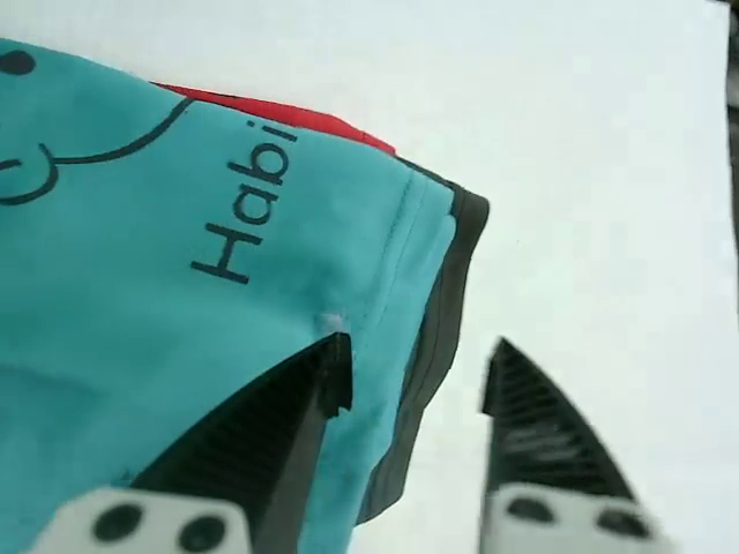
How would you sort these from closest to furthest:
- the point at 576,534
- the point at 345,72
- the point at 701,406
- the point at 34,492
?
the point at 576,534, the point at 34,492, the point at 345,72, the point at 701,406

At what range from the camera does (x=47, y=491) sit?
137mm

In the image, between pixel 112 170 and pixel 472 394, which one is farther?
pixel 472 394

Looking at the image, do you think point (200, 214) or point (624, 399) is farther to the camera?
point (624, 399)

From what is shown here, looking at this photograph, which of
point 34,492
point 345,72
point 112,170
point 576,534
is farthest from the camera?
point 345,72

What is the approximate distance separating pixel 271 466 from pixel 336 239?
0.095 metres

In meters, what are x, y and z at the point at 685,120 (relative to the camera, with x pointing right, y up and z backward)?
(0.189, 0.097, -0.325)

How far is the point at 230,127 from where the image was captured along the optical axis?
17.0 cm

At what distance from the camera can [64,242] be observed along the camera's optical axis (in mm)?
151

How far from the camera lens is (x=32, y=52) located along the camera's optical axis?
15.8cm

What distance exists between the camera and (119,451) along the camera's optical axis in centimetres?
14.3

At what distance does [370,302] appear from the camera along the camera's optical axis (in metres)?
0.173

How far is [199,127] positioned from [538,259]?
185mm

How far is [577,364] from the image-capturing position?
0.919 feet

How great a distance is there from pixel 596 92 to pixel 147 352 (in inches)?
10.89

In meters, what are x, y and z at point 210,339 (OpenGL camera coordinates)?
(-0.052, -0.019, -0.158)

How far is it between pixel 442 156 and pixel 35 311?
0.189 meters

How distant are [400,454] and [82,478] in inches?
5.00

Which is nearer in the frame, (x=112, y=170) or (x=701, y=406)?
(x=112, y=170)

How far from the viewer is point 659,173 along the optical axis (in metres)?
0.314

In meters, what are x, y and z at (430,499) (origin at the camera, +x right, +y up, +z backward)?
(0.023, -0.104, -0.246)

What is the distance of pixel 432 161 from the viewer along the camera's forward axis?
0.262 metres

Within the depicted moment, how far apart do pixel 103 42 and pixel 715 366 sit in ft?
1.190
